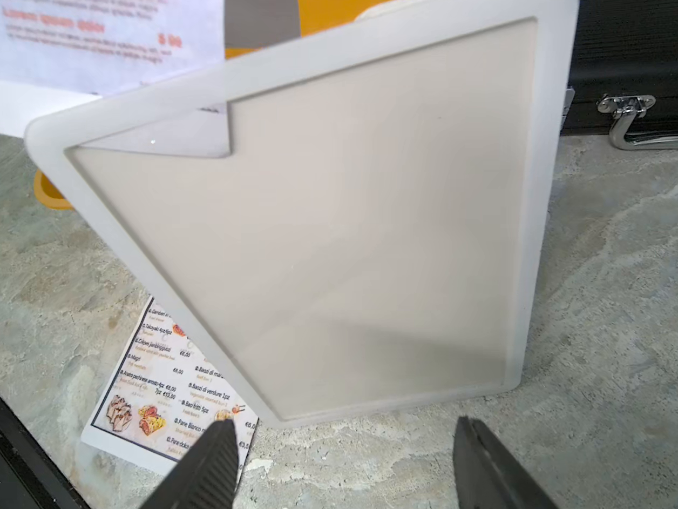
Q1. If something struck the DIM SUM INN menu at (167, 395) on its left as seen in the photo, would the DIM SUM INN menu move toward the middle or the edge of the frame?
A1. the middle

Q2. Suppose the DIM SUM INN menu stays put and the gripper edges right from the camera's view. Does the gap between them shrink?
A2. no

